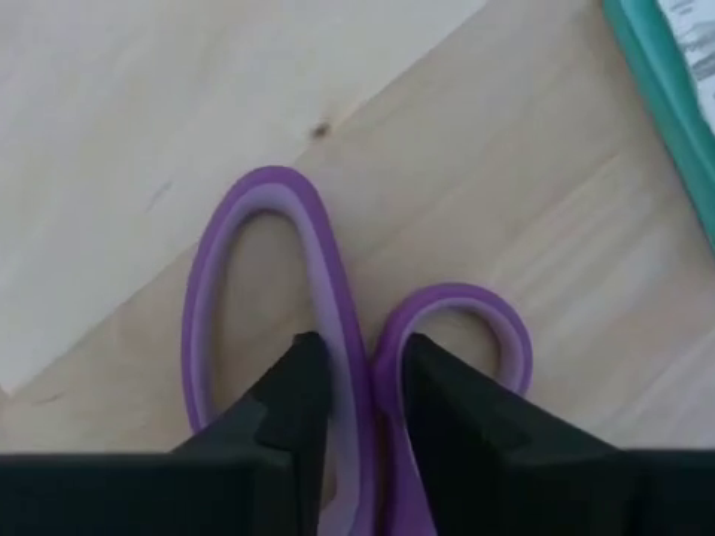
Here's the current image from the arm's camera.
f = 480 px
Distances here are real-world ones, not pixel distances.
### What is the Euclidean distance between the point at [511, 404] and the point at [376, 313]?
4.6 cm

### I want to know how far the point at [191, 378] is from the camera.
10.2 cm

### Given the point at [376, 313] and the point at [511, 404], return the one farther from the camera.
The point at [376, 313]

### 25 cm: is the point at [583, 76] farther than that from the camera? True or false?
False

### please estimate depth for the point at [230, 343]
10.6 cm

### the depth at the point at [486, 58]?
11.9 cm

